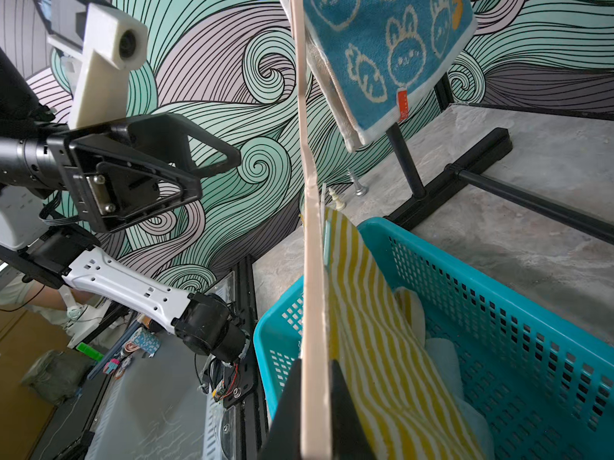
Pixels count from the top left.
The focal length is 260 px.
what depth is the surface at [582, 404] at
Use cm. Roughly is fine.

I'd say 21 centimetres.

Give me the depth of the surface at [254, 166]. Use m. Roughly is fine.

The camera is 0.69 metres from the surface at [254, 166].

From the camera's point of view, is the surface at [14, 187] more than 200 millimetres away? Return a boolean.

true

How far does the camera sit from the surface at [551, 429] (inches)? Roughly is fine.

That's 9 inches.

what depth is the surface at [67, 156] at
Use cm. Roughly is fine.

It's about 18 centimetres away.

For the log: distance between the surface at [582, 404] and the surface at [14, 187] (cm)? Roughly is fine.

Estimated: 60 centimetres.

